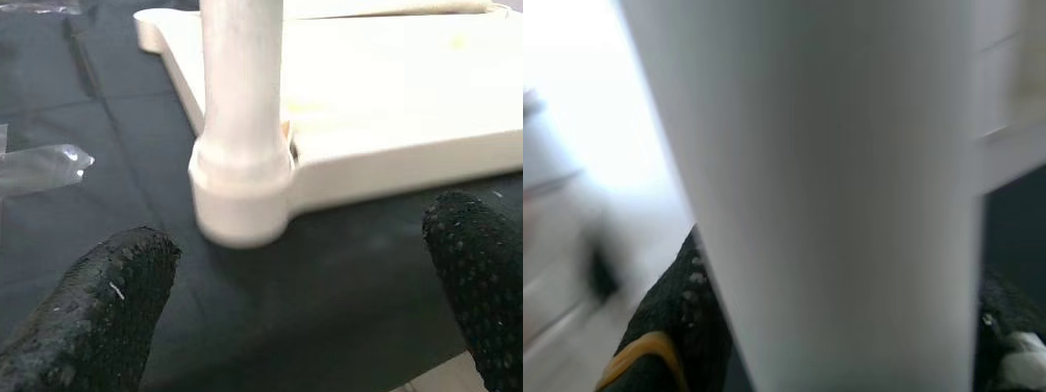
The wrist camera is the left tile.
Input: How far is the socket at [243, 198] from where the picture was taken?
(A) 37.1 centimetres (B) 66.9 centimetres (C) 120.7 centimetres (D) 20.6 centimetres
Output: (D)
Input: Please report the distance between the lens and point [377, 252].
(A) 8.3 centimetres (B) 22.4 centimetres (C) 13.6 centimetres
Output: (B)
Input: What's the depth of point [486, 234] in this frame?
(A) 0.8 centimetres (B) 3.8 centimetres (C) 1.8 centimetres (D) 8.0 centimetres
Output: (D)
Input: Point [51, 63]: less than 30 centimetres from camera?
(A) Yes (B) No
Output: (B)
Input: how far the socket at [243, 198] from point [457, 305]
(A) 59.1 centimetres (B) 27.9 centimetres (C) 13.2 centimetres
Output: (C)
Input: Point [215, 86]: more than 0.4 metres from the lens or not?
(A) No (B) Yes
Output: (A)
